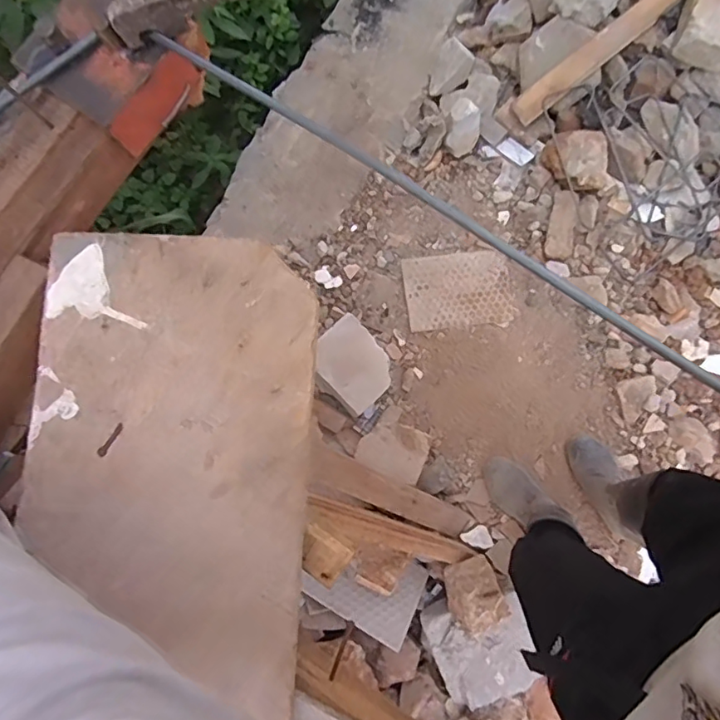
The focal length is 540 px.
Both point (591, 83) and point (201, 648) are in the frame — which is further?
point (591, 83)

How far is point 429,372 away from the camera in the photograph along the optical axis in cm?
137.4

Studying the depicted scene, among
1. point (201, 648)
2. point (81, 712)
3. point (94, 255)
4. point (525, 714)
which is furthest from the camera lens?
point (525, 714)

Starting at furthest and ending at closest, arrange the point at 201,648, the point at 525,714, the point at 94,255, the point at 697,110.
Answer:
the point at 697,110 → the point at 525,714 → the point at 94,255 → the point at 201,648

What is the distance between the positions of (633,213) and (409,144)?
62.0cm

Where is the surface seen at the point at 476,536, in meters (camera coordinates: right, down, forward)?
(0.276, 0.417, 1.265)

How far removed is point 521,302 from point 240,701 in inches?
48.15

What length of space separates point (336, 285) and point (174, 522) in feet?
3.511

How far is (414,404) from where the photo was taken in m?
1.360

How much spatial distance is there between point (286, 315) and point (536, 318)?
112.8 centimetres

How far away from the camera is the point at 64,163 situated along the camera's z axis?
43.0 cm

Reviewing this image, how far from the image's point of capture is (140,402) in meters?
0.392

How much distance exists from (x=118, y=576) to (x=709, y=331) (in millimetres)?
1443

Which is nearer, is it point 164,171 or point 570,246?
point 570,246

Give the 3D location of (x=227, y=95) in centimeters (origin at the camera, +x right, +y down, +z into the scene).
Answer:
(-43.1, -86.1, 177.0)

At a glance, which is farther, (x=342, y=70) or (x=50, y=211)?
(x=342, y=70)

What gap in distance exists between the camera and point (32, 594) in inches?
10.88

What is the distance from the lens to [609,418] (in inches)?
51.84

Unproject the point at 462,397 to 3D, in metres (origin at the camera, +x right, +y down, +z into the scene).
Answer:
(0.264, 0.095, 1.367)

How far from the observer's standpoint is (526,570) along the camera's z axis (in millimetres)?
860

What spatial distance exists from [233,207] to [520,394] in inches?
36.06

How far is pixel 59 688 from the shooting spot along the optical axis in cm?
23.3

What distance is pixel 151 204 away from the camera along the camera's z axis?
5.700ft
